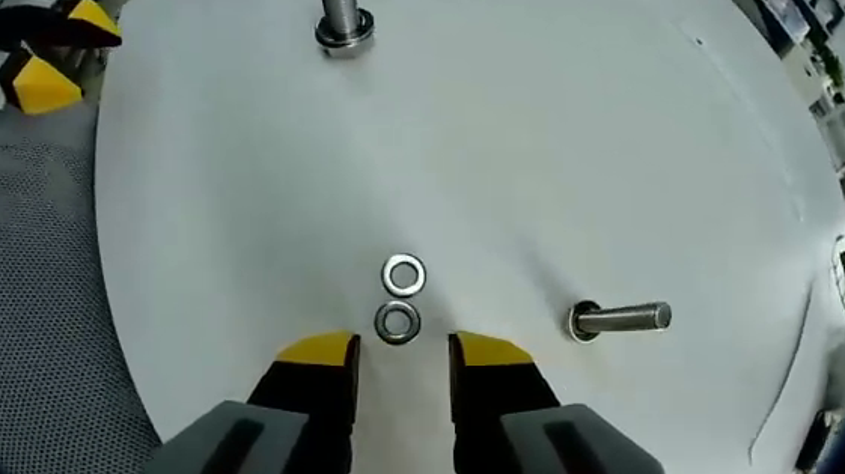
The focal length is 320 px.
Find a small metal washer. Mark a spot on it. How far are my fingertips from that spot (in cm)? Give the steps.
Where the fingertips would meet: pixel (416, 325), depth ≈ 12.8 cm
Small metal washer: pixel (395, 261), depth ≈ 13.9 cm
Ahead = object depth − fingertip depth = 13.9 − 12.8 = 1.1 cm
Right of the fingertips ≈ -0.9 cm
Down from the fingertips ≈ -2.7 cm
Distance = √(ahead² + right² + down²) = √(1.1² + (-0.9)² + (-2.7)²) = 3.1 cm
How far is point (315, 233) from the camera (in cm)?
14.5
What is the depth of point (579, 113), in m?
0.165
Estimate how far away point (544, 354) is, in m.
0.120
